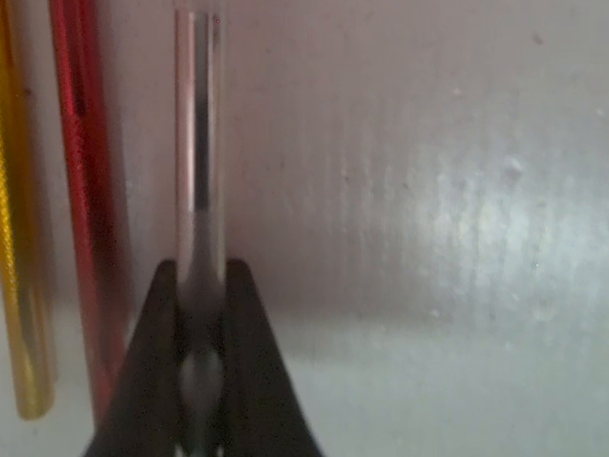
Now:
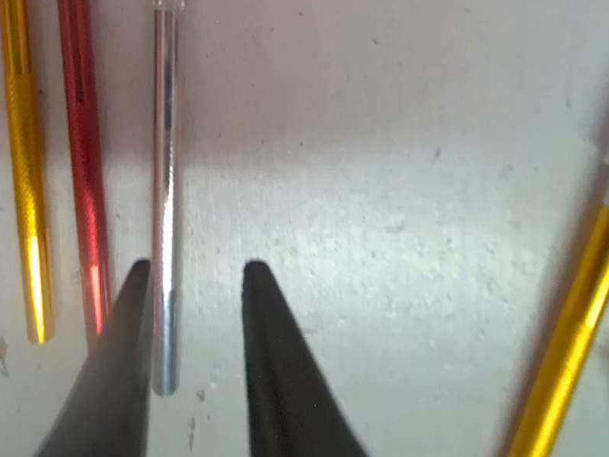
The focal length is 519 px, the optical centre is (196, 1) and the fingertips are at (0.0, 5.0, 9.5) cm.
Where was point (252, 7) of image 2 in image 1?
out of view
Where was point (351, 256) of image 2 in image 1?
[470, 345]
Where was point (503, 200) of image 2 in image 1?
out of view
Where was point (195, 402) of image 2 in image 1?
out of view
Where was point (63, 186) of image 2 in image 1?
[59, 216]
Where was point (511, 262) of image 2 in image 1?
out of view
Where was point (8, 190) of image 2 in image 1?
out of view
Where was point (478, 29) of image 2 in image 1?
out of view
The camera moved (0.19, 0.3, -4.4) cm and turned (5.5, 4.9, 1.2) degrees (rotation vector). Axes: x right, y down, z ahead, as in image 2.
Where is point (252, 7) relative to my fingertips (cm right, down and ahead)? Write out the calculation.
Match in image 1: out of view, so can't triangulate
Estimated depth ≈ 12.8 cm
Right of the camera = (x - centre x) * depth / focal length = (252 - 196) * 12.8 / 519 = 1.4 cm
Down from the camera = (y - centre y) * depth / focal length = (7 - 1) * 12.8 / 519 = 0.1 cm
Offset = (right, down, depth) - fingertips = (1.4, 0.1, 12.8) - (0.0, 5.0, 9.5) = (1.4, -4.9, 3.3) cm
Is that point where the fingertips would close? no
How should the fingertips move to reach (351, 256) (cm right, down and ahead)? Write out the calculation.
Match in image 1: (470, 345)
Lens distortion: small
With the camera's turn undone = (470, 345) rotated by (-5.5, -4.9, -1.2) degrees = (440, 399)
Disparity in y = 399 - 256 = 143 px
Pixels from centre = 399 - 1 = 398 px
Depth = (focal length * move down - pixels from centre * move ahead) / disparity = (519 * 0.3 - 398 * (-4.4)) / 143 = (155.7 - (-1751.2)) / 143 = 1906.9 / 143 = 13.3 cm
Right of the camera ≈ 4.0 cm
Down from the camera ≈ 6.2 cm
Offset = (right, down, depth) - fingertips = (4.0, 6.2, 13.3) - (0.0, 5.0, 9.5) = (4.0, 1.2, 3.8) cm
Is that point where the fingertips would close? no
